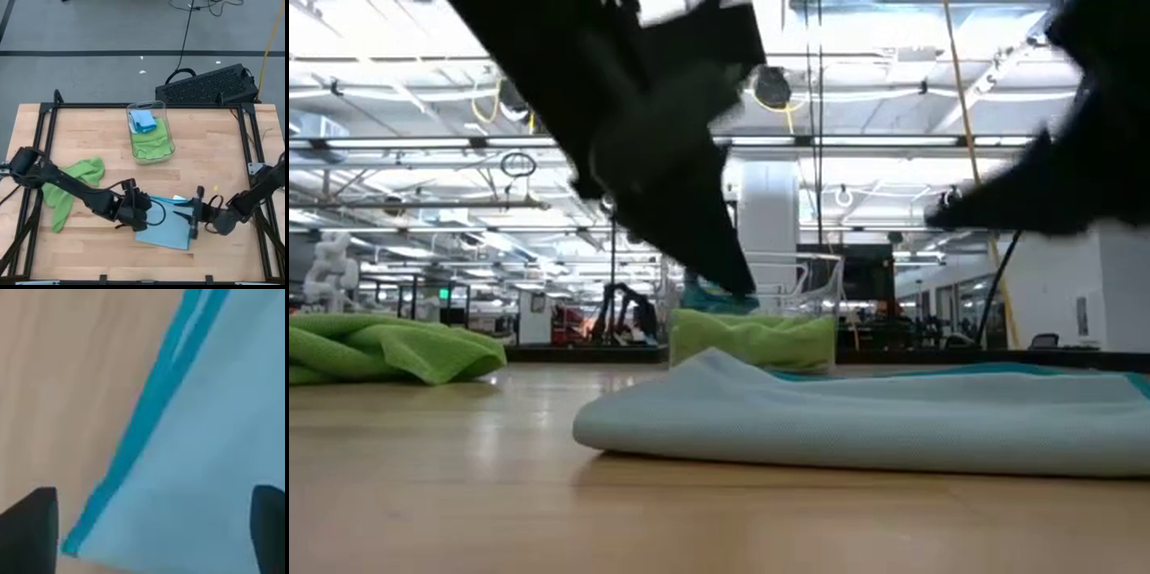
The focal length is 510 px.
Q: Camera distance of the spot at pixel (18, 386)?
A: approx. 197 mm
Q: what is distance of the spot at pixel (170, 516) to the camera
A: approx. 168 mm
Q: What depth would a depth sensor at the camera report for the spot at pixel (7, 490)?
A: approx. 184 mm
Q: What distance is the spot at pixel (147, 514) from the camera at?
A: approx. 169 mm
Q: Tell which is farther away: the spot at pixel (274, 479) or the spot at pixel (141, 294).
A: the spot at pixel (141, 294)
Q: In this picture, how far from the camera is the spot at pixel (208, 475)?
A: approx. 170 mm
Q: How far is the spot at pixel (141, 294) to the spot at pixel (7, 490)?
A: approx. 91 mm
